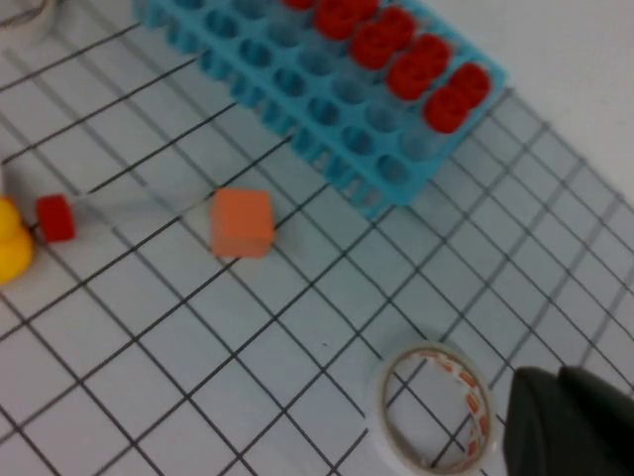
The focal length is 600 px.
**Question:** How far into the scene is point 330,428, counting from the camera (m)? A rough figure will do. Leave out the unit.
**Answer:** 0.42

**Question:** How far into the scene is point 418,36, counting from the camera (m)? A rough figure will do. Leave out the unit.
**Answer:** 0.50

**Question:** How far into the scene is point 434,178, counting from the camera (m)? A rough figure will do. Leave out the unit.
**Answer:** 0.56

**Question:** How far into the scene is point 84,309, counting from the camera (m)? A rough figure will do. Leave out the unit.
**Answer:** 0.39

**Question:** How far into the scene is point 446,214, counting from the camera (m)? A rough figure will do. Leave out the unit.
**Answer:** 0.54

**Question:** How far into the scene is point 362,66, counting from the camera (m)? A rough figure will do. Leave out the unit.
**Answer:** 0.47

